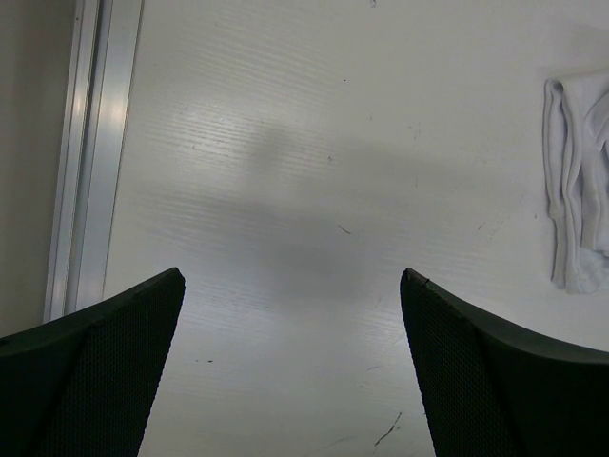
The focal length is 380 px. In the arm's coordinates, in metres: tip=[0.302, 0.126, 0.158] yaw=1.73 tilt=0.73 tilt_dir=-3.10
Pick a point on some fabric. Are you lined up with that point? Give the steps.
Fabric: at (576, 111)
Where the gripper would land if lowered straight down: (278, 224)
Offset right in the picture ≈ 0.240 m
Offset up in the picture ≈ 0.090 m
Picture right, in the arm's axes = (cos(yaw), sin(yaw)) = (cos(1.73), sin(1.73)) = (-0.159, 0.987)
Picture up, in the arm's axes = (-sin(yaw), cos(yaw)) = (-0.987, -0.159)
Move = offset right * picture right + offset up * picture up = 0.240 * (-0.159, 0.987) + 0.090 * (-0.987, -0.159) = (-0.127, 0.223) m
Goal = tip + move = (0.302, 0.126) + (-0.127, 0.223) = (0.175, 0.349) m
Length of the move = sqrt((-0.127)^2 + 0.223^2) = 0.257 m
Lined up (within 0.02 m)? 0.257 >= 0.02, so no
